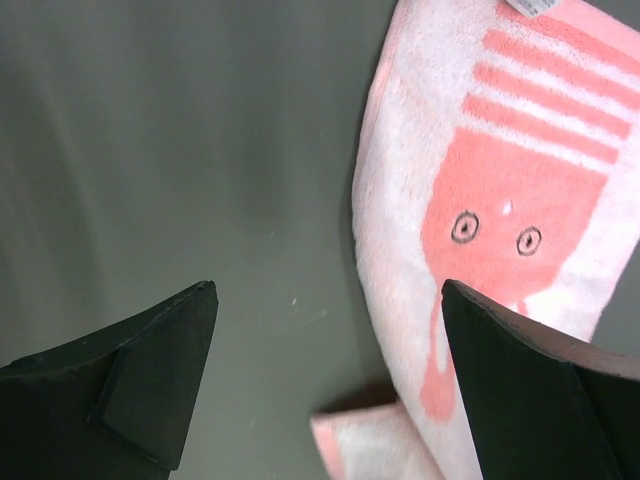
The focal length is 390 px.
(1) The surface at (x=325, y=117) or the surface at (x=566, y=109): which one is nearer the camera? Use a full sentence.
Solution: For the surface at (x=325, y=117) versus the surface at (x=566, y=109), closer to the camera is the surface at (x=325, y=117).
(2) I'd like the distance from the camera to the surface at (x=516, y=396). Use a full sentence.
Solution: The camera sees the surface at (x=516, y=396) at a depth of 9.0 cm.
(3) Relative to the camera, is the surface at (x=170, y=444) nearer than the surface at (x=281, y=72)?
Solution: yes
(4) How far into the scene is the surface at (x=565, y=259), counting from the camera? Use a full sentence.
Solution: The estimated depth of the surface at (x=565, y=259) from the camera is 27.7 cm.
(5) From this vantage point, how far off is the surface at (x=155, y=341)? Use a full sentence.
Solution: The distance from the camera to the surface at (x=155, y=341) is 9.8 cm.
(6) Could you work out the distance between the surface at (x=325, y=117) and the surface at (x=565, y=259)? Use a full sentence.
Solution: The distance of the surface at (x=325, y=117) from the surface at (x=565, y=259) is about 20.2 cm.
